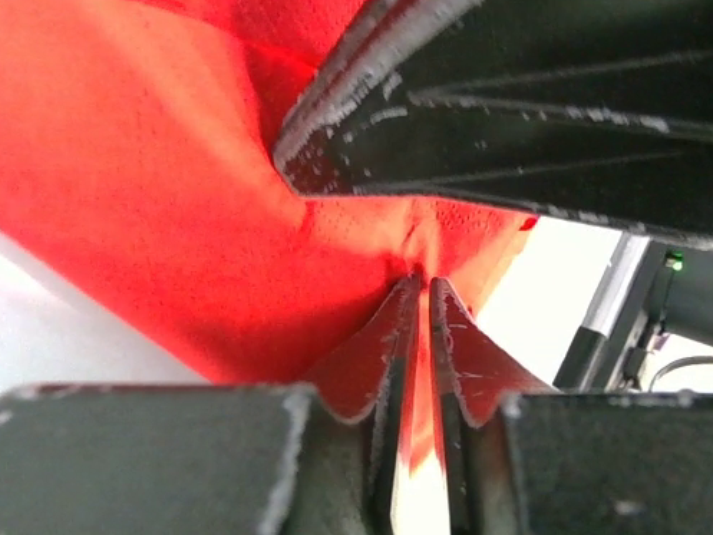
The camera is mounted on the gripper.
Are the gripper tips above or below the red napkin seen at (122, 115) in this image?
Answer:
In the image, the gripper tips are below the red napkin seen at (122, 115).
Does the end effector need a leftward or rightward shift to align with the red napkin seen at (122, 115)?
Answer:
For the red napkin seen at (122, 115), it's left.
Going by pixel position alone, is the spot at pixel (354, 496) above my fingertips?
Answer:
No.
